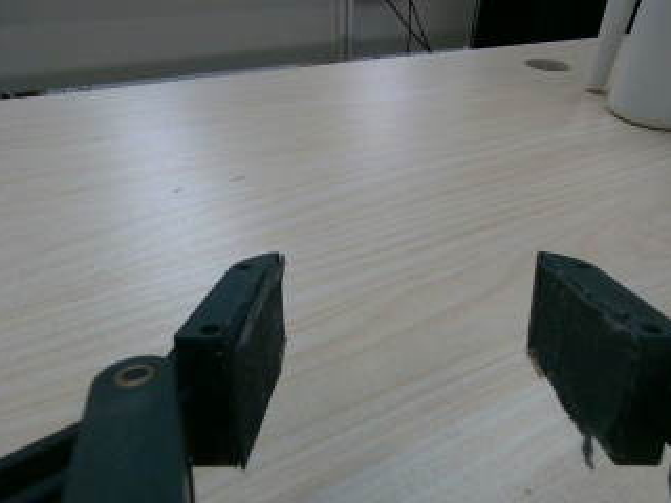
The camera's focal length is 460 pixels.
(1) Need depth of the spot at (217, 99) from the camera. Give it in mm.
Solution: 365 mm.
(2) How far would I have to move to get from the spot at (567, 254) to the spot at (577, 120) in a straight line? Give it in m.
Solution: Just about 0.185 m.
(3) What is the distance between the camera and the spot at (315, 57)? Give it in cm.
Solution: It's 151.0 cm away.
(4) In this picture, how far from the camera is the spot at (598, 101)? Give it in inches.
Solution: 14.5 in, roughly.
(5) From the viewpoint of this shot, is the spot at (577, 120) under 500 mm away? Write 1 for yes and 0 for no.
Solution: 1
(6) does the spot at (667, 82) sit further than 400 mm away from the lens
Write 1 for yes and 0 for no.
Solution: 0
